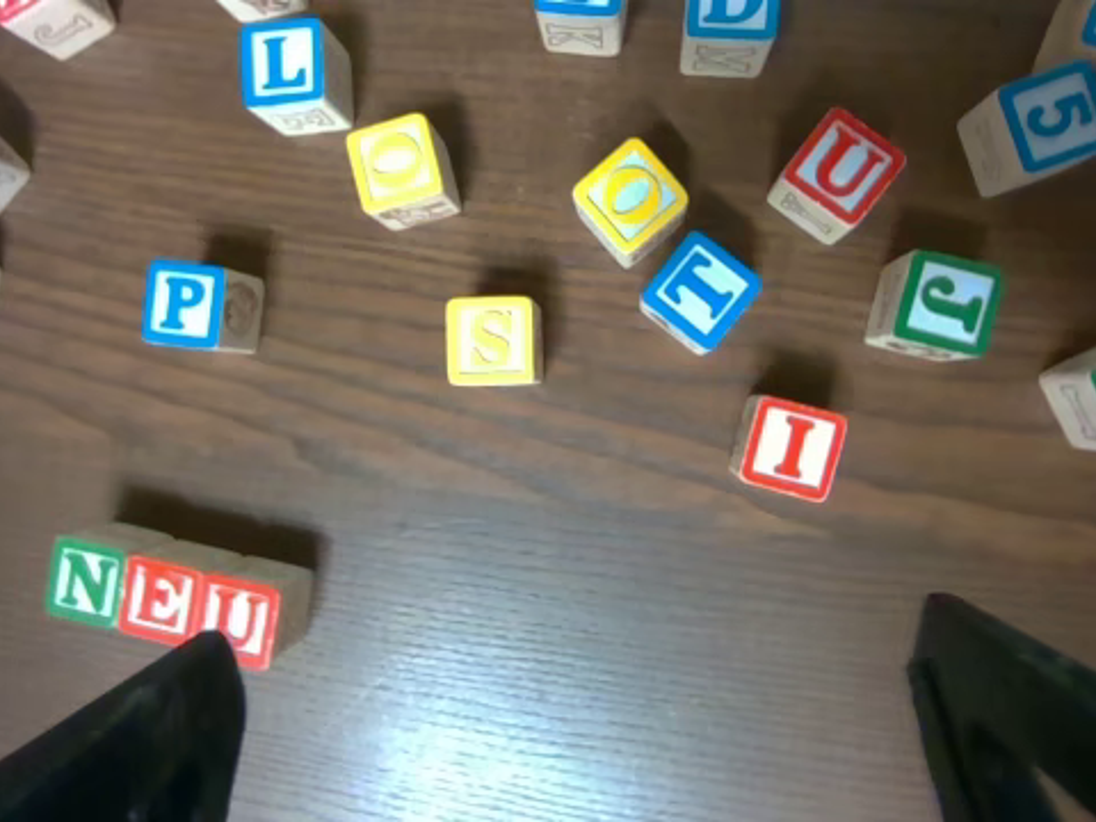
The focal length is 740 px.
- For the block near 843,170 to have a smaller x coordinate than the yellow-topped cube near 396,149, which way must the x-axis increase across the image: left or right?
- Left.
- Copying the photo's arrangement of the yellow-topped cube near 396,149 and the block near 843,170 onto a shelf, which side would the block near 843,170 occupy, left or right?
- Right.
